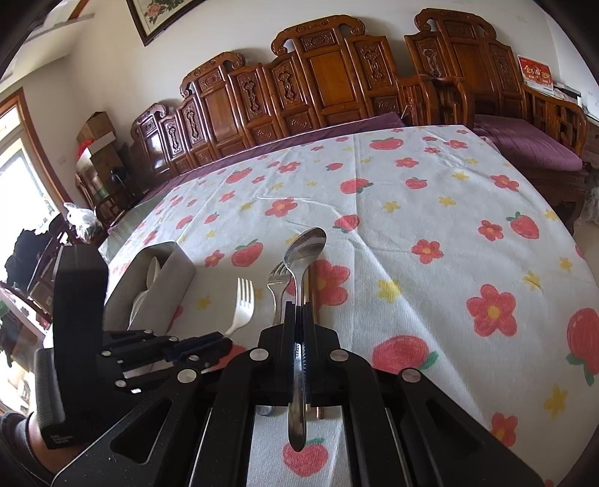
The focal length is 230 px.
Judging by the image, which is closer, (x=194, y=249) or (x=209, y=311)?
(x=209, y=311)

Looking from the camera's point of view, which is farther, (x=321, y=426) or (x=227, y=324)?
(x=227, y=324)

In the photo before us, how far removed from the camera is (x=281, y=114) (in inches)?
43.76

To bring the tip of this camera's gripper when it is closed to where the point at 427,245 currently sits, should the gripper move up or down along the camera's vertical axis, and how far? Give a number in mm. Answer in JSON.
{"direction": "up", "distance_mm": 44}

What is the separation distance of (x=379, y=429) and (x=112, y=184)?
2180 mm

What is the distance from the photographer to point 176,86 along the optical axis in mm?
1130

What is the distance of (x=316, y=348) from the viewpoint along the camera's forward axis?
0.084m

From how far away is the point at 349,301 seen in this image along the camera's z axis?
0.694 feet

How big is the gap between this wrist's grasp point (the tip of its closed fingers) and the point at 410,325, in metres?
0.106

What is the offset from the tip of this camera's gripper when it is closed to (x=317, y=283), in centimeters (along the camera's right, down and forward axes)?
(1.9, -0.5, 11.0)

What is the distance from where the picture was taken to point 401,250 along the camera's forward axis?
0.761ft

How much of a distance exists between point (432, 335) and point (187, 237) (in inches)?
17.30

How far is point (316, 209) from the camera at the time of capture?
13.33 inches

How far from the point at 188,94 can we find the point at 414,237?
5.352 feet

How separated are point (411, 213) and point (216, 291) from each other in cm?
26.9

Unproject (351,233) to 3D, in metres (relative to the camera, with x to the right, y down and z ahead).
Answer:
(0.065, -0.024, 0.277)

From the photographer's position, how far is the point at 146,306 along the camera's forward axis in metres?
0.233

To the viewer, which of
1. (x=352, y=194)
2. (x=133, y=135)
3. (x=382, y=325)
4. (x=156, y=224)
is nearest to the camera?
(x=382, y=325)

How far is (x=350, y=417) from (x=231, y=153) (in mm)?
1510

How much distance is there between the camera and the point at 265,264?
0.947 ft

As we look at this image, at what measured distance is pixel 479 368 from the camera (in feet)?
0.393

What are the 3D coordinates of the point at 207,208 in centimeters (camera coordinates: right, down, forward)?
(-20.5, -10.2, 49.0)

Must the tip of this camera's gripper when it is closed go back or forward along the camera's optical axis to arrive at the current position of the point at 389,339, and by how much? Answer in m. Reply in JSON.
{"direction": "forward", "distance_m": 0.041}

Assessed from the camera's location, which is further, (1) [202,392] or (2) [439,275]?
(2) [439,275]

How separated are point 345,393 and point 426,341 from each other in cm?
13.1

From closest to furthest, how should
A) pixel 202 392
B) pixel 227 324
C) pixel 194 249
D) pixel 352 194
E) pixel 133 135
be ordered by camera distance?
pixel 202 392
pixel 227 324
pixel 352 194
pixel 194 249
pixel 133 135

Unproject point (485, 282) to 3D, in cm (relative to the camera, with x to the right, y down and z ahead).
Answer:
(17.9, 2.8, 16.7)
